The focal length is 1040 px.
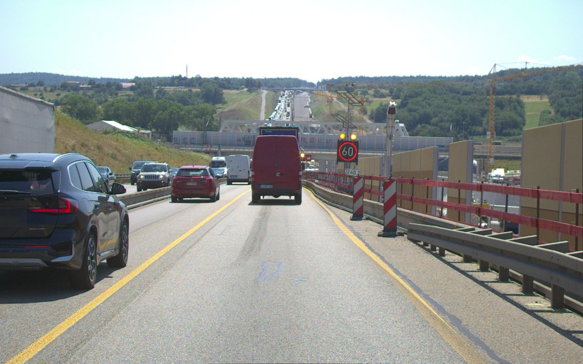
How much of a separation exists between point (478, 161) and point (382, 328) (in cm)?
3524

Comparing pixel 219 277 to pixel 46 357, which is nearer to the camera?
pixel 46 357

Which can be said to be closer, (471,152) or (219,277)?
(219,277)

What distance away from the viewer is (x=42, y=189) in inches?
434

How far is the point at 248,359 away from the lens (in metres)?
8.02

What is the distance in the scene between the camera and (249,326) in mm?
9807

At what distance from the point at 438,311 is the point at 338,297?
1.43m

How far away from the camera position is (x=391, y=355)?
329 inches

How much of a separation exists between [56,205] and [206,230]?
1214 cm

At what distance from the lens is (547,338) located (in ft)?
29.8

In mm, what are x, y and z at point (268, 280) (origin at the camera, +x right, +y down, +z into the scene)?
(-269, 1311, 13486)

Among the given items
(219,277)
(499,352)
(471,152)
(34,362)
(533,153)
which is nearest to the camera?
(34,362)

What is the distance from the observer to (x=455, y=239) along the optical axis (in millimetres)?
16340

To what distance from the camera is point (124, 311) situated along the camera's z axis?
10.6 meters

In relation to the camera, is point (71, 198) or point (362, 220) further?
point (362, 220)

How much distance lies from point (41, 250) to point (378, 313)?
3.59 metres

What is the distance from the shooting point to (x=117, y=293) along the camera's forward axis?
12.0 metres

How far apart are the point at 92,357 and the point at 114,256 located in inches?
223

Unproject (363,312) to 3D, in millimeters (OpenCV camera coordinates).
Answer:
(763, 1372, 10666)

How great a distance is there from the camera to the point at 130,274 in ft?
46.4

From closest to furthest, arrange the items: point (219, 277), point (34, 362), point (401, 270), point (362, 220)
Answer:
1. point (34, 362)
2. point (219, 277)
3. point (401, 270)
4. point (362, 220)

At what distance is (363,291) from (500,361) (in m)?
4.53

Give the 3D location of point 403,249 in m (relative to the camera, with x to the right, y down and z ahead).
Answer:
(2.02, 1.26, 18.46)
